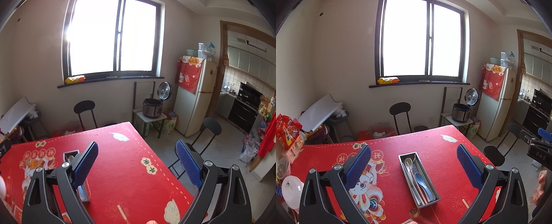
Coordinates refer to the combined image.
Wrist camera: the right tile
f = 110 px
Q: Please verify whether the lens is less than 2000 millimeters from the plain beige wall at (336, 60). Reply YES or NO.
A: YES
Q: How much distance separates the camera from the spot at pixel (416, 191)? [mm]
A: In camera coordinates, the spot at pixel (416, 191) has a depth of 348 millimeters.
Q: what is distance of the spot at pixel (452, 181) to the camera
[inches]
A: The camera is separated from the spot at pixel (452, 181) by 15.7 inches.
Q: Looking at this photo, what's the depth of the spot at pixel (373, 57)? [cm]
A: Relative to the camera, the spot at pixel (373, 57) sits at a depth of 102.2 centimeters.
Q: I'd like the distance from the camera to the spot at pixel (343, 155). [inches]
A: The spot at pixel (343, 155) sits 19.5 inches from the camera.
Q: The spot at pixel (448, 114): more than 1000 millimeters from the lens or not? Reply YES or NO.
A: YES
